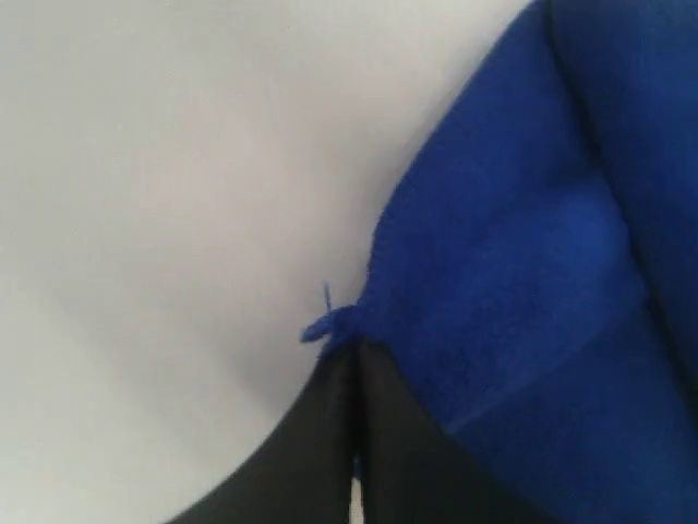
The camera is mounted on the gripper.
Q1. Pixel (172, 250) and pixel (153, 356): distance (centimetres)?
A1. About 3.5 centimetres apart.

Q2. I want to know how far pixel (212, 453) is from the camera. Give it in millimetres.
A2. The depth is 173 millimetres.

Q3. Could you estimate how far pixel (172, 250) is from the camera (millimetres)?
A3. Its depth is about 179 millimetres.

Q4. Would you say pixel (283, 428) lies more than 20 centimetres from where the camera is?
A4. No

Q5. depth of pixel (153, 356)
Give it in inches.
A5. Looks like 6.8 inches.

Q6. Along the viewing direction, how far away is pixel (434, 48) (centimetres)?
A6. Roughly 20.6 centimetres from the viewpoint.

